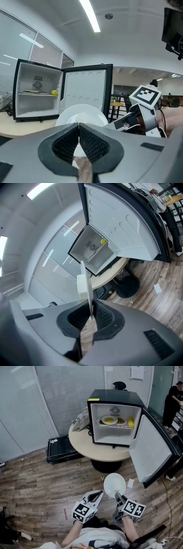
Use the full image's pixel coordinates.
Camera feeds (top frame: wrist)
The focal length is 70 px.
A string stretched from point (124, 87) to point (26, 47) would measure 13 feet.
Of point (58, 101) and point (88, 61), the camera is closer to point (58, 101).
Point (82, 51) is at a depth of 10 feet.
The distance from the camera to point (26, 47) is 3 feet.
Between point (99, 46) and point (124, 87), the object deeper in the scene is point (124, 87).
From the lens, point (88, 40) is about 10 feet away.
